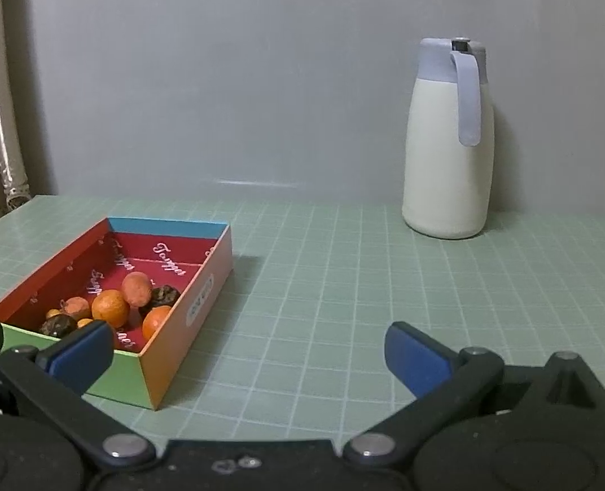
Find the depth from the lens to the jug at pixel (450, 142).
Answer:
Depth: 0.495 meters.
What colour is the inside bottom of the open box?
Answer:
The inside bottom of the box is red.
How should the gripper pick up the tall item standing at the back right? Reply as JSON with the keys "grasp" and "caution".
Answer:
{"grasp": "Close the fingers around the handle or the narrower upper body, and lift straight up.", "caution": "Keep it upright, as it may contain liquid, and move slowly so it doesn't tip."}
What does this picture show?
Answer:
A robot gripper faces a table with a grid-patterned cover, where an open box of fruit sits on the left and a jug with a handle stands at the back right.
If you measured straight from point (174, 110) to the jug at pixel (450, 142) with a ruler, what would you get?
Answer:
roughly 0.463 meters
